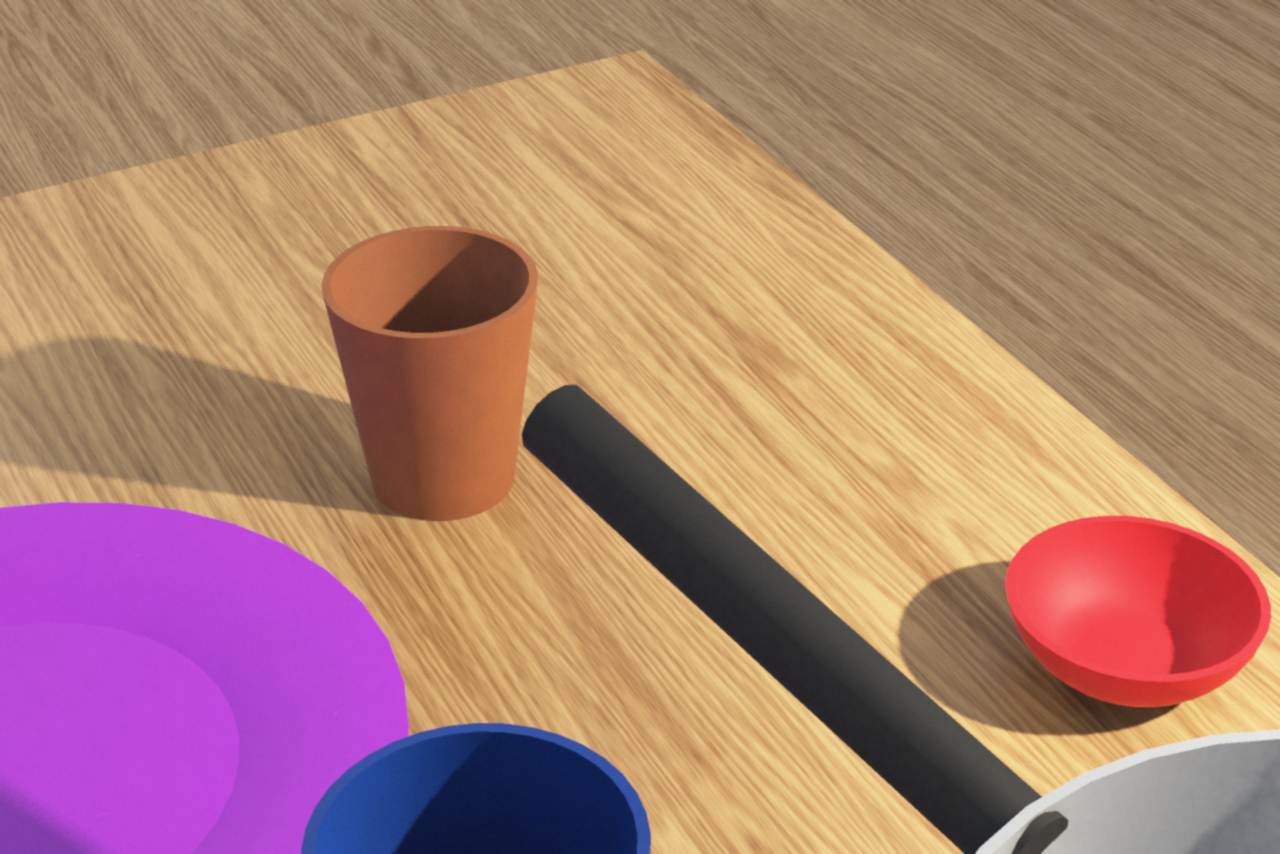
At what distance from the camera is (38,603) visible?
0.728 m

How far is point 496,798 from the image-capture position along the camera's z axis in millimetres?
532

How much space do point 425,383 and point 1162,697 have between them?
0.834 ft

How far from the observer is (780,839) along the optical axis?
64.8 centimetres

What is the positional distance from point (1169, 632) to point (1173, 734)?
0.044 meters

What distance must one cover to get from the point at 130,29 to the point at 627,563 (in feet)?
6.799

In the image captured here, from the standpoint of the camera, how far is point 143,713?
27.07 inches

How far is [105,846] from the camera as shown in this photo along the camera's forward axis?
64.1 cm

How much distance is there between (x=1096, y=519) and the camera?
28.64 inches

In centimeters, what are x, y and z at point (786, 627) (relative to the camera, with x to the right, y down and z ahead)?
(3.5, 4.8, 53.2)

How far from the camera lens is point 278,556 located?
73.5 cm

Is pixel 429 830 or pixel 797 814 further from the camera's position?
pixel 797 814

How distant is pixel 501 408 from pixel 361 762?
0.253 meters

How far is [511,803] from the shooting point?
53.2 cm

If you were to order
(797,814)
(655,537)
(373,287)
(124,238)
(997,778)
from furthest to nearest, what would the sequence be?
(124,238)
(373,287)
(797,814)
(655,537)
(997,778)

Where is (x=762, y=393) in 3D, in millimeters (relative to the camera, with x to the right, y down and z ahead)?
(46, -13, 838)

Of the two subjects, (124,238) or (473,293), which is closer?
(473,293)
